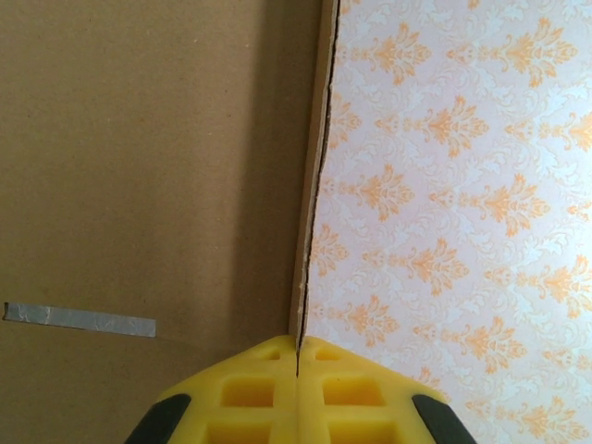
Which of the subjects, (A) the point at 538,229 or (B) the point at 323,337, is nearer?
(A) the point at 538,229

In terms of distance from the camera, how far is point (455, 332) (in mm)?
377

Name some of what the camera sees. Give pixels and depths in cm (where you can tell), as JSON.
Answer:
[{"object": "patterned wall", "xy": [462, 185], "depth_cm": 36.2}, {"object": "paper box", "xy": [139, 166]}]

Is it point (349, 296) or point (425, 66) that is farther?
point (349, 296)

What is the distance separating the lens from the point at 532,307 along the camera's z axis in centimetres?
35.3

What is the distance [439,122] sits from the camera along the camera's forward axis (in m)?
0.363

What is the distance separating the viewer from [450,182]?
365 millimetres

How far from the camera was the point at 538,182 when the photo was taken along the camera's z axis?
341 mm

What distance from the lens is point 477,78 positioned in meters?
0.348

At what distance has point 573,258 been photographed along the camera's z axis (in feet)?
1.110

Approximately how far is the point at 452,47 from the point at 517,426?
38.8 centimetres

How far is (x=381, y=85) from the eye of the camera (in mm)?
376

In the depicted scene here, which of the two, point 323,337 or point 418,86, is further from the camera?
point 323,337

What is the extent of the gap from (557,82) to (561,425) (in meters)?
0.331

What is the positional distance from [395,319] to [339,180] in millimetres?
164

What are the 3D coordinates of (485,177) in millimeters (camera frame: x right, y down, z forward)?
(183, -41, 355)

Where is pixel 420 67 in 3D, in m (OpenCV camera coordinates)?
(0.122, -0.153, 0.363)

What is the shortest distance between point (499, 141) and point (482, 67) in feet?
0.244
